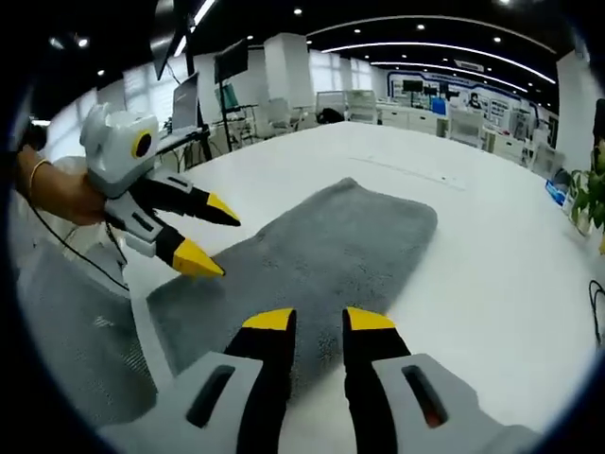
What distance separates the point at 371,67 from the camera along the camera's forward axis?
5.275 meters

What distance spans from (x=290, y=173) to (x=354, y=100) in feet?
8.876

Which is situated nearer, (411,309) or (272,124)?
(411,309)

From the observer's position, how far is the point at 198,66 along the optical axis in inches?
115.53

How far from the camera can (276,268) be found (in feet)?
0.684

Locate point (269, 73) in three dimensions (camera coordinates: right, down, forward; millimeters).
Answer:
(-985, -3343, 3575)

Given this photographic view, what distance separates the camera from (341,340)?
0.473 feet

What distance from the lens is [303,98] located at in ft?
13.127

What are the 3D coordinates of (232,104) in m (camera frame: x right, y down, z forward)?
(-0.751, -1.075, 1.521)

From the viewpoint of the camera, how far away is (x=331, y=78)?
4720 millimetres

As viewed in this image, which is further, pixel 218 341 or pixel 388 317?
pixel 388 317

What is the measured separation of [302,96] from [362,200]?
180.84 inches

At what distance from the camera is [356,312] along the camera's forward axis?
101mm

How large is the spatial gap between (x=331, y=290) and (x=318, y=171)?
316mm

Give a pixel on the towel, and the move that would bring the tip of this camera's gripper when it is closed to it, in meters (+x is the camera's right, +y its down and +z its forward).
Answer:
[321, 251], offset (-0.002, -0.021, 0.097)

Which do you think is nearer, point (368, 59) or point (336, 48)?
point (336, 48)

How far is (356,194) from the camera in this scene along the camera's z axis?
31.5 centimetres

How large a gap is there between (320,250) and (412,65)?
295.37 inches
